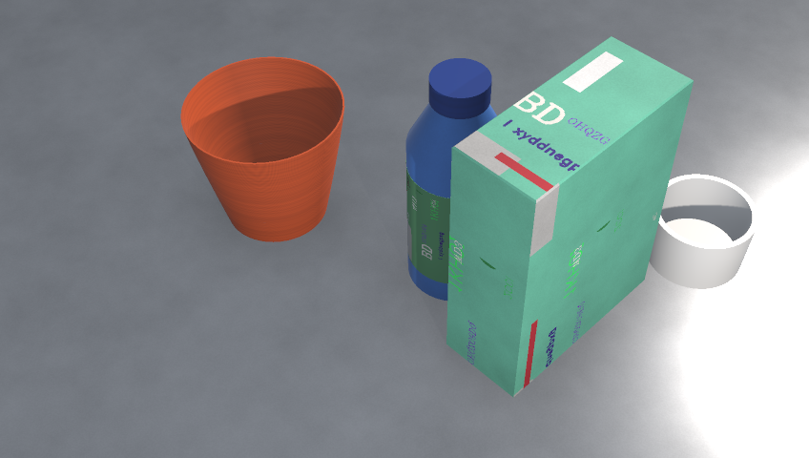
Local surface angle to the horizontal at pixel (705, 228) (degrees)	0
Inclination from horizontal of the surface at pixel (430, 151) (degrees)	64
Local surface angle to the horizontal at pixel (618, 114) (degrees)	0
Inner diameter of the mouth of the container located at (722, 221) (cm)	5.1
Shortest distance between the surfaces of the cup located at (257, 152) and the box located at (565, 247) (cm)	10.0
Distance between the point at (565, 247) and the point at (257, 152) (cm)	23.7
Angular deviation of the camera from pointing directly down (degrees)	43
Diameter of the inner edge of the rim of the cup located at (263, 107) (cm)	8.8
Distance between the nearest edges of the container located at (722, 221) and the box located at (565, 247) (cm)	0.9
